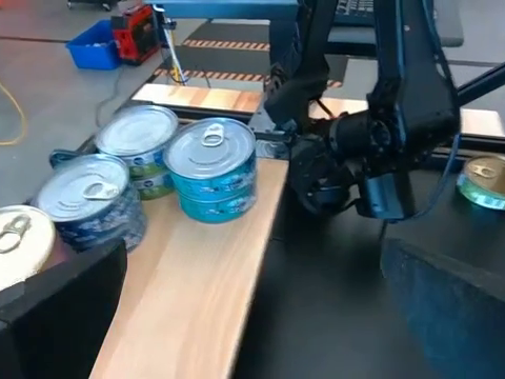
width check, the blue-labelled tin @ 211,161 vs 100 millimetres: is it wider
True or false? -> false
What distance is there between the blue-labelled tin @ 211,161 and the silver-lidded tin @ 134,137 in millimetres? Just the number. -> 93
